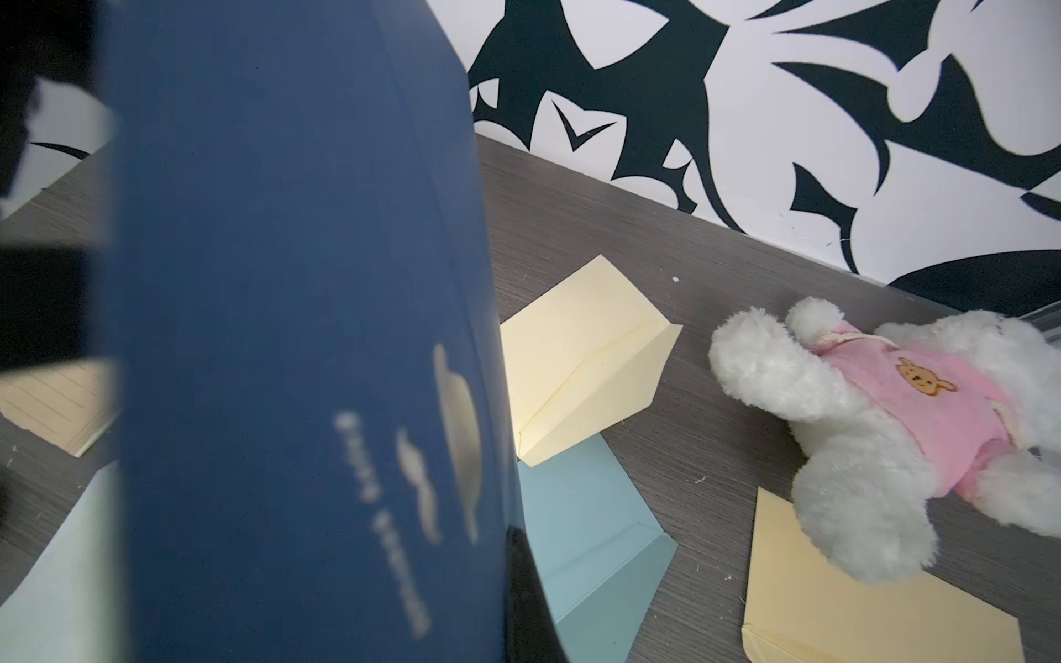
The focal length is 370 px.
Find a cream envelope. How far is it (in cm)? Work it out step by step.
Location: (587, 341)
Endpoints: (535, 300), (619, 420)
Apparent size = √((619 − 535)² + (420 − 300)²) = 146 px
Real size ≈ 14.8 cm
Depth = focal length × real size / apparent size = 370 × 14.8 / 146 = 37.5 cm
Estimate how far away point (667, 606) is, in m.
0.294
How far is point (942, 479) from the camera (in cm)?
26.6
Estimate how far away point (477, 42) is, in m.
0.454
